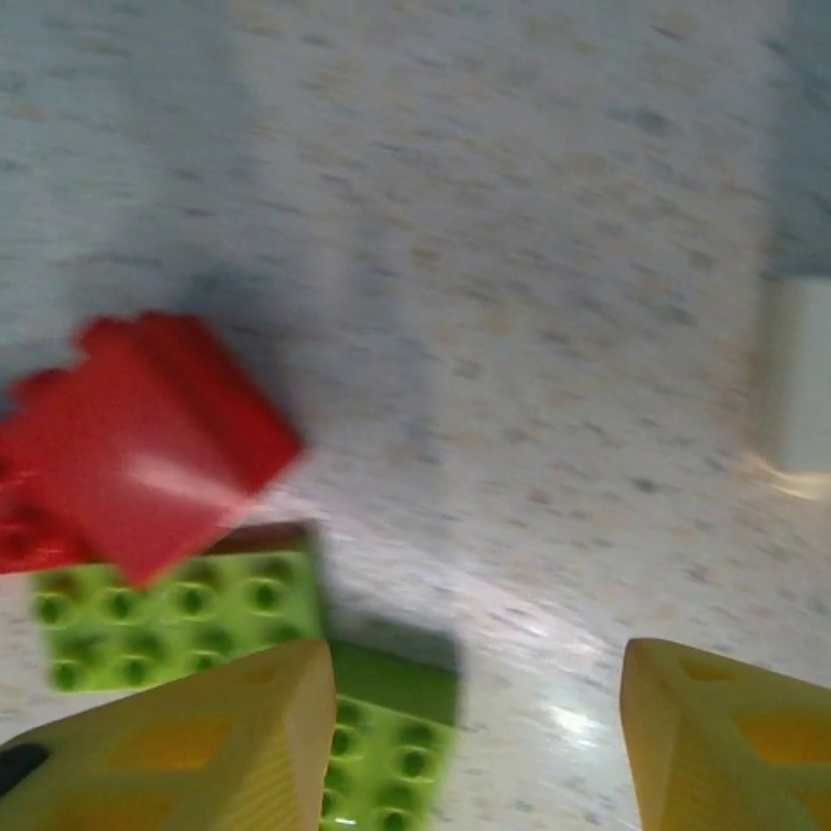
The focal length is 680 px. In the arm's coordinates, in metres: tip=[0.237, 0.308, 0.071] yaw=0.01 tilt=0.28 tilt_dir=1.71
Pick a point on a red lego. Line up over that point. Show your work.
Red lego: pixel (149, 442)
Where the gripper would land: (485, 530)
Error right in the picture ≈ -0.058 m
Error up in the picture ≈ 0.028 m
Picture right, in the arm's axes = (cos(yaw), sin(yaw)) = (cos(0.01), sin(0.01)) = (1.000, 0.010)
Picture up, in the arm's axes = (-sin(yaw), cos(yaw)) = (-0.010, 1.000)
Move = error right × picture right + error up × picture up = -0.058 × (1.000, 0.010) + 0.028 × (-0.010, 1.000) = (-0.058, 0.027) m
Target = tip + move = (0.237, 0.308) + (-0.058, 0.027) = (0.179, 0.335) m
Distance to move = √((-0.058)² + 0.027²) = 0.064 m
Lined up already (within 0.02 m)? 0.064 ≥ 0.02, so no
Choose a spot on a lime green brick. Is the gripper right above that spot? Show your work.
Lime green brick: pixel (224, 606)
Where the gripper would land: (485, 530)
Error right in the picture ≈ -0.057 m
Error up in the picture ≈ -0.014 m
Picture right, in the arm's axes = (cos(yaw), sin(yaw)) = (cos(0.01), sin(0.01)) = (1.000, 0.010)
Picture up, in the arm's axes = (-sin(yaw), cos(yaw)) = (-0.010, 1.000)
Move = error right × picture right + error up × picture up = -0.057 × (1.000, 0.010) + (-0.014) × (-0.010, 1.000) = (-0.057, -0.015) m
Target = tip + move = (0.237, 0.308) + (-0.057, -0.015) = (0.180, 0.293) m
Distance to move = √((-0.057)² + (-0.015)²) = 0.059 m
Lined up (within 0.02 m)? 0.059 ≥ 0.02, so no
